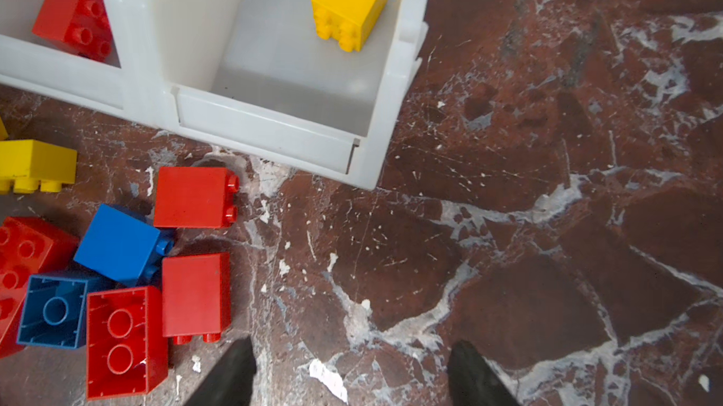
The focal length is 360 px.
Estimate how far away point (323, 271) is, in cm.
20.7
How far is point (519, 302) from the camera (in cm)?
20.2
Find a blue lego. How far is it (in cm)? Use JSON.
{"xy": [121, 250], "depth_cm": 19.7}
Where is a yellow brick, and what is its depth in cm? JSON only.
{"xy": [29, 164], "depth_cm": 18.9}
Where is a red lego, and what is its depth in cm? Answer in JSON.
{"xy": [33, 248], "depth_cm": 19.1}
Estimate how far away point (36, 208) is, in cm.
21.8
